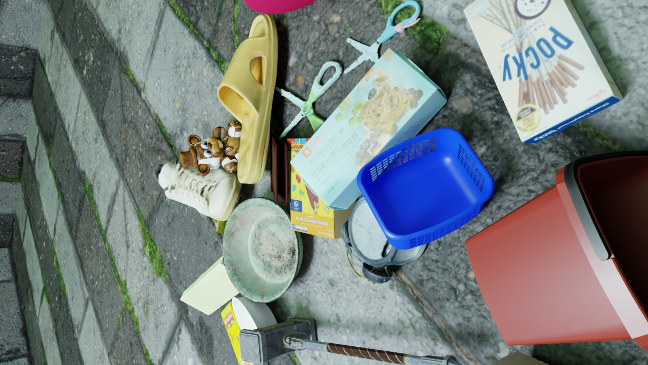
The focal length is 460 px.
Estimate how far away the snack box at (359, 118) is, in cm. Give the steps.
Edges: (423, 71), (313, 192)
True span ≈ 18.2 cm
Span in the image = sqrt((423 - 313)^2 + (192 - 71)^2) = 164 px
Distance = focal length * true span / span in the image = 460 * 18.2 / 164 = 51.0 cm
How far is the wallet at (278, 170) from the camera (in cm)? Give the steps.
Edges: (277, 138), (277, 204)
True span ≈ 9.7 cm
Span in the image = 204 - 138 = 66 px
Distance = focal length * true span / span in the image = 460 * 9.7 / 66 = 67.6 cm
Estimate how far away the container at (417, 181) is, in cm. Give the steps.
Edges: (374, 217), (478, 157)
True span ≈ 12.0 cm
Span in the image = sqrt((478 - 374)^2 + (217 - 157)^2) = 120 px
Distance = focal length * true span / span in the image = 460 * 12.0 / 120 = 46.0 cm
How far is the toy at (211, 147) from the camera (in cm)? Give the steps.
Edges: (179, 153), (238, 153)
True span ≈ 9.9 cm
Span in the image = 238 - 179 = 59 px
Distance = focal length * true span / span in the image = 460 * 9.9 / 59 = 77.2 cm
